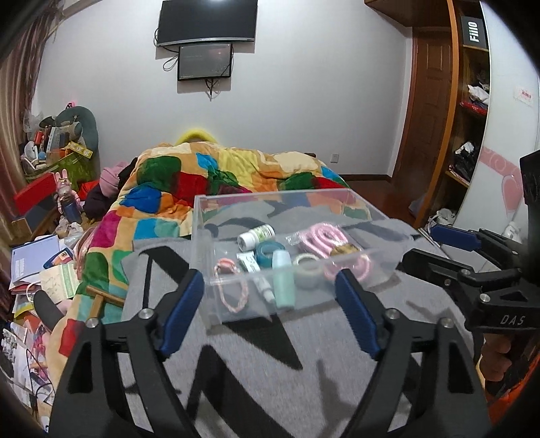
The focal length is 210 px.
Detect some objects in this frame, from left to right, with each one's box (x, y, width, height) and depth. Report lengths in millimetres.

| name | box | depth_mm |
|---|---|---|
| colorful patchwork blanket | [76, 142, 271, 179] | 570 |
| clear plastic box | [190, 188, 222, 139] | 301 |
| white tube | [237, 251, 38, 52] | 261 |
| white pill bottle | [237, 224, 38, 28] | 279 |
| teal tape roll | [255, 241, 30, 28] | 281 |
| light green bottle | [272, 250, 23, 59] | 182 |
| white tape roll | [292, 253, 32, 36] | 183 |
| pink coiled rope | [299, 223, 72, 58] | 290 |

